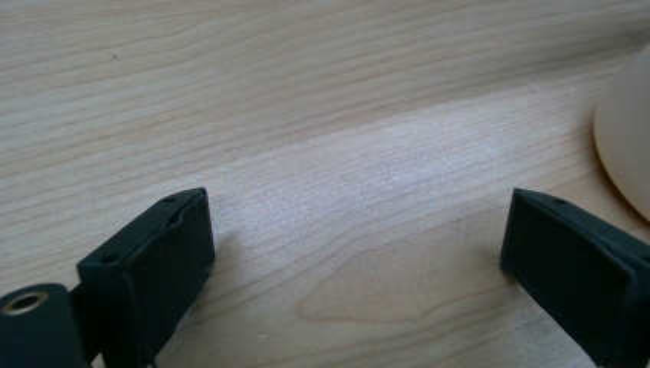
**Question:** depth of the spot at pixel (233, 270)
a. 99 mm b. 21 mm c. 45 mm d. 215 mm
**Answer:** a.

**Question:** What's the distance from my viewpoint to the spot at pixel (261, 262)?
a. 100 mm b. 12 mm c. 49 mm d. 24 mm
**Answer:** a.

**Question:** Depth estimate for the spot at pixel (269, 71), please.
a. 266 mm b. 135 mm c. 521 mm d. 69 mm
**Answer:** b.

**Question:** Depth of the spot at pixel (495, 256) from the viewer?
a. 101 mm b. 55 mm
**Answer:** a.

